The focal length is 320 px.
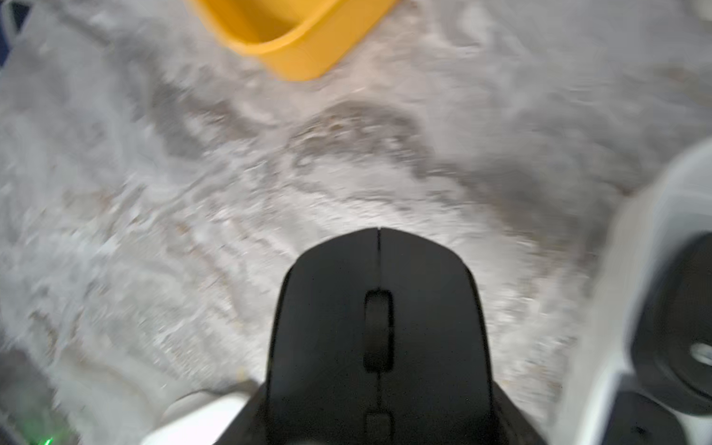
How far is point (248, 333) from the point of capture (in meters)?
0.262

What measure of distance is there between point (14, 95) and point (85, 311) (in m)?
0.237

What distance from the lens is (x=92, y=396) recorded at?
295 millimetres

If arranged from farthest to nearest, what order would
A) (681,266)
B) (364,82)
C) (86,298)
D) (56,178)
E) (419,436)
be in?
1. (56,178)
2. (86,298)
3. (364,82)
4. (681,266)
5. (419,436)

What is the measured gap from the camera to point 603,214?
0.202 m

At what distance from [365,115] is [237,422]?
0.711 feet

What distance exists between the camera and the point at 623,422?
16.6 cm

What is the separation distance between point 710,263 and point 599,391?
0.091m

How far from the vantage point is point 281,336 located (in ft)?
0.264

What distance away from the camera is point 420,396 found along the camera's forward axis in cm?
7.3

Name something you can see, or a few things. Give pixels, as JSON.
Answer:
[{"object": "white bin", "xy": [639, 216]}, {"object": "black mouse", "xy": [379, 304]}]

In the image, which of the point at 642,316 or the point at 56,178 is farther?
the point at 56,178

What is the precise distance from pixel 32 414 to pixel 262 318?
237 millimetres

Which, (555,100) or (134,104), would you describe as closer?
(555,100)

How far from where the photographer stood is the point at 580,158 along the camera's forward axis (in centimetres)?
20.9

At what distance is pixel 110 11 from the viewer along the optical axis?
1.118 feet

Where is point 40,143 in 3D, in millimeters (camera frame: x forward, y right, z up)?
(345, -315, 74)

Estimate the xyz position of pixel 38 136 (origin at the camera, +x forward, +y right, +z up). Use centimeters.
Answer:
(34.7, -31.9, 8.1)
